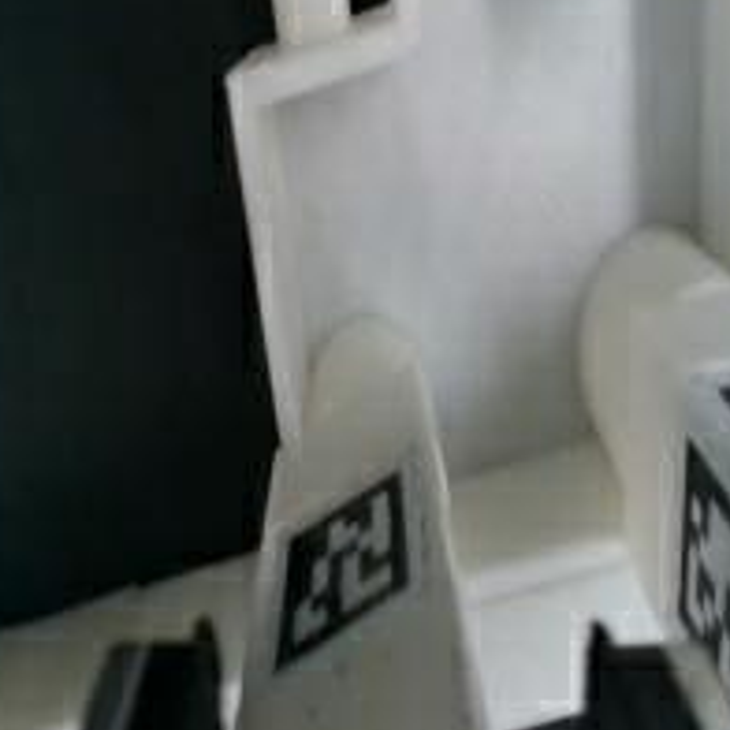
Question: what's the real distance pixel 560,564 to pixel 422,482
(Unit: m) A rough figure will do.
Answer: 0.06 m

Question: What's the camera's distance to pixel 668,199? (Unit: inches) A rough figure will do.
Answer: 5 in

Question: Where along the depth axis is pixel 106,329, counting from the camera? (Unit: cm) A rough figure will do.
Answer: 14 cm

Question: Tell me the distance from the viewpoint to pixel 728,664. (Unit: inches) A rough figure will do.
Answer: 4 in

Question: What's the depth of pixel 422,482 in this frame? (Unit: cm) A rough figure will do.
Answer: 9 cm

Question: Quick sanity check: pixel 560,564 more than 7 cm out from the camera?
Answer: yes

